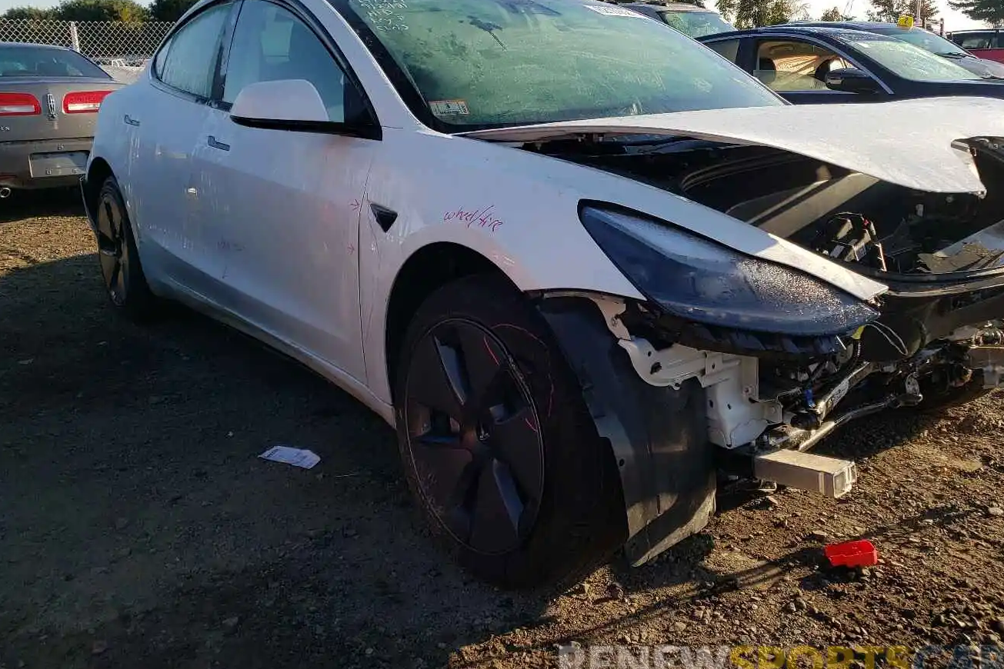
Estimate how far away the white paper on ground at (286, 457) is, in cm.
311.1
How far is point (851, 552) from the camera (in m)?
2.332
